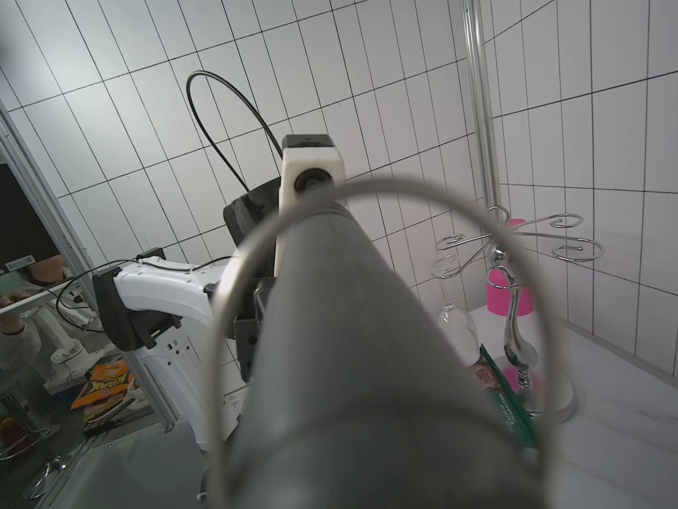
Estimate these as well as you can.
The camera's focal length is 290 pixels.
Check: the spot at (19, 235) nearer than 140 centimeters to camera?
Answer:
Yes
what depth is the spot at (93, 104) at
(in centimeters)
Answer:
Looks like 58.8 centimeters.
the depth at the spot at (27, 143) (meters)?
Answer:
The spot at (27, 143) sits about 0.579 meters away.
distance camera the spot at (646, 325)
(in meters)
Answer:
I'd say 0.546 meters.
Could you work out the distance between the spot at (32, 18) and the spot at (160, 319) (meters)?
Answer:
~0.624 meters
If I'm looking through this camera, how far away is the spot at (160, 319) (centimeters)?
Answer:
It's about 42.4 centimeters away.
